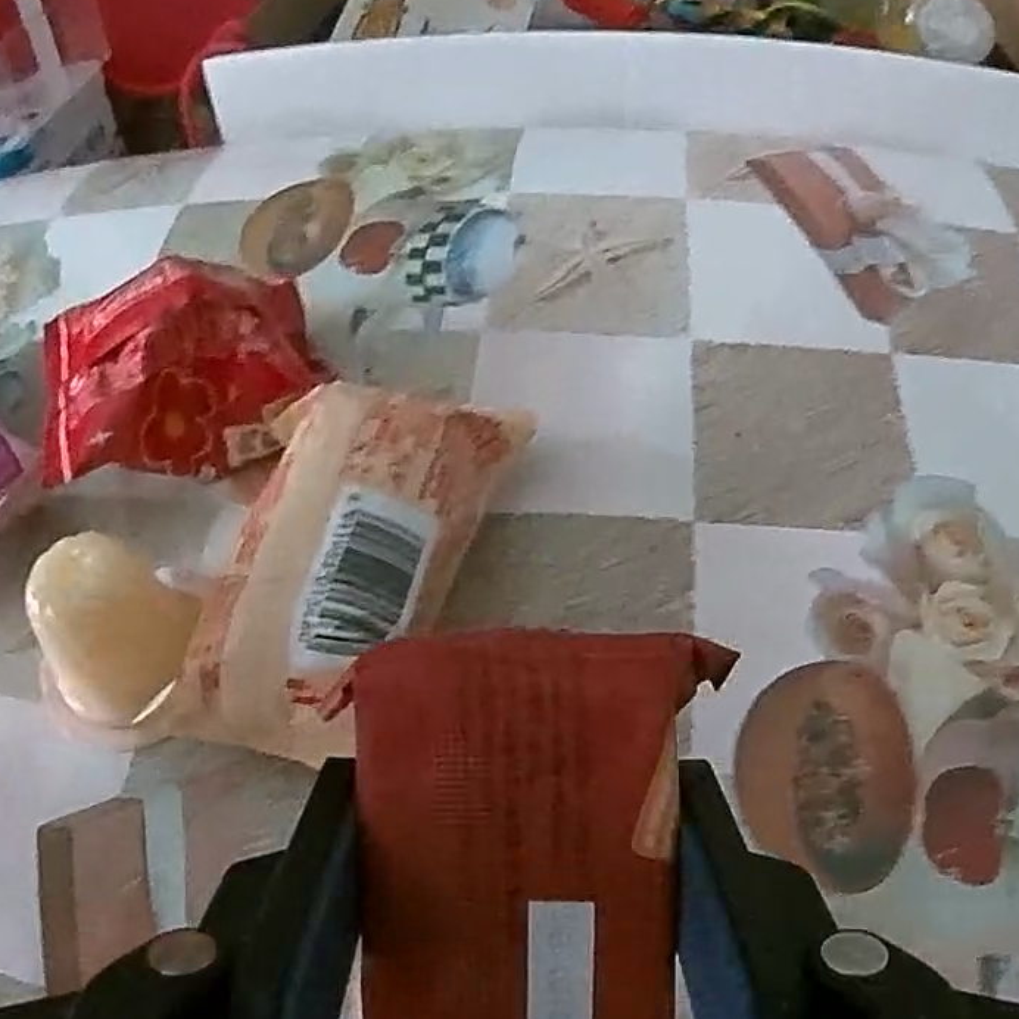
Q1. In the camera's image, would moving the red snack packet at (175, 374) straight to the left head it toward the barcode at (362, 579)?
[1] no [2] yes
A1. [1]

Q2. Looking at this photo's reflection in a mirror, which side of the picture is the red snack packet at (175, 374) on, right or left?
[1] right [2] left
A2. [1]

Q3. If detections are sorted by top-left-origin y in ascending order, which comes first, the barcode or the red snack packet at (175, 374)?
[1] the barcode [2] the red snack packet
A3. [2]

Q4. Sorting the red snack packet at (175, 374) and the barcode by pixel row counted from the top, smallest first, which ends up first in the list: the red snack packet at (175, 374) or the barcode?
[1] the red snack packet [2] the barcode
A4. [1]

